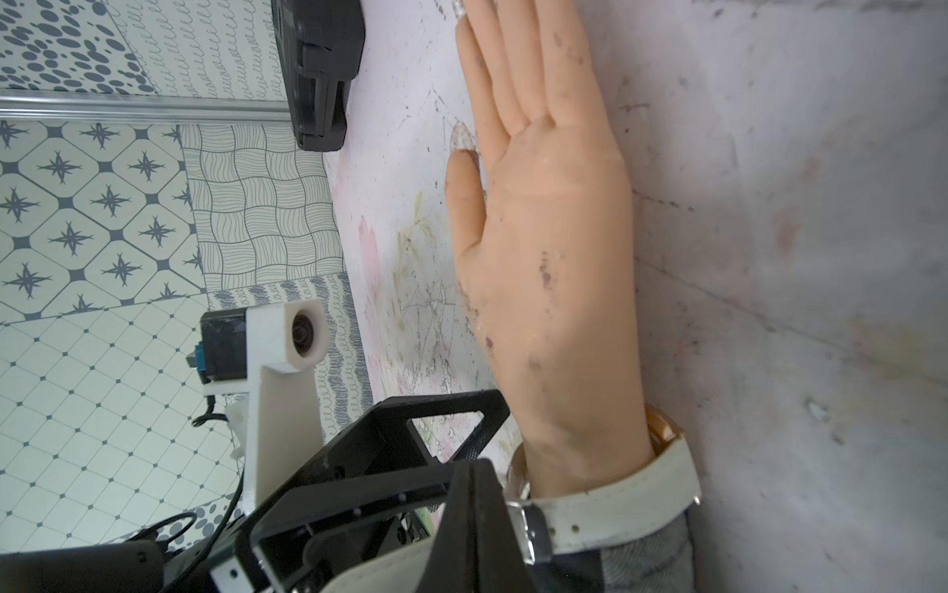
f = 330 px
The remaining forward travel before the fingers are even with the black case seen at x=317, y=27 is 308 mm.
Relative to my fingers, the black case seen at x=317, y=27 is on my left.
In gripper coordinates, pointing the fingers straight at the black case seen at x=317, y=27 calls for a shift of 142 mm to the left and 153 mm up.
